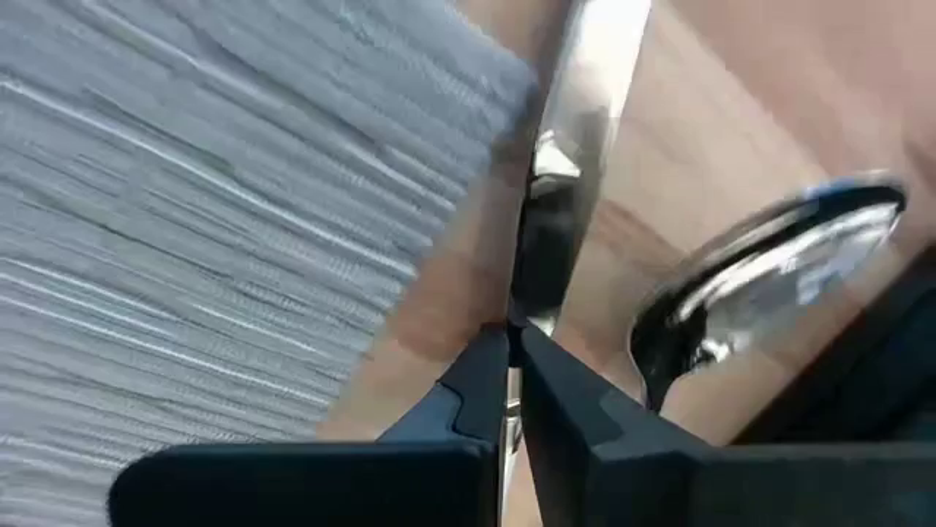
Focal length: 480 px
Q: How far does the knife at pixel x=563, y=174 sit from the spoon at pixel x=768, y=278? Round it. Don't use digits.
A: Six centimetres
Q: Tell me which of the spoon and the knife sits nearer to the lens.
A: The knife
Q: The spoon, length end to end? Round it. Don't use digits.
A: Eight centimetres
